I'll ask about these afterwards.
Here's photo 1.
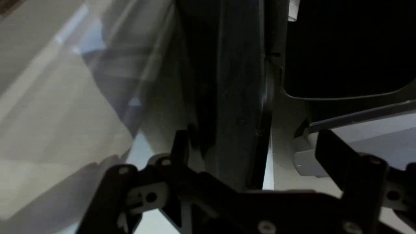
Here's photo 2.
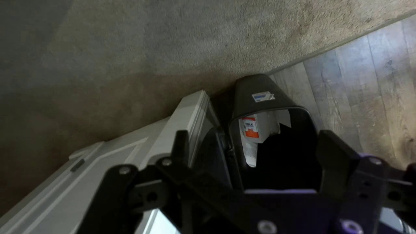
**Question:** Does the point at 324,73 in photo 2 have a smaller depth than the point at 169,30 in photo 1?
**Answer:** No.

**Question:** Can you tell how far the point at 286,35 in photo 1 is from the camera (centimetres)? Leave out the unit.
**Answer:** 38.2

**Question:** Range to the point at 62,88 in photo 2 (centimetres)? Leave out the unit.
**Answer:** 138.1

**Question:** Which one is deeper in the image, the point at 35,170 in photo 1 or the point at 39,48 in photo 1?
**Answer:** point at 39,48 in photo 1

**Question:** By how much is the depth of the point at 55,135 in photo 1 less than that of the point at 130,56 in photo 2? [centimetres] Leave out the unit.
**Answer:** 116.7

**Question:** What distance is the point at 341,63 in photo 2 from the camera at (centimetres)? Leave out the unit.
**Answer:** 119.4

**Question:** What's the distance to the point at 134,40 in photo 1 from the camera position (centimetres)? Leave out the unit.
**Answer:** 16.0

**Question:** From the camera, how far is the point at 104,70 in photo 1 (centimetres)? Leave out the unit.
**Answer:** 13.5

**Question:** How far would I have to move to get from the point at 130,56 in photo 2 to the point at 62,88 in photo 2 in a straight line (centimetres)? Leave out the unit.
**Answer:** 46.9

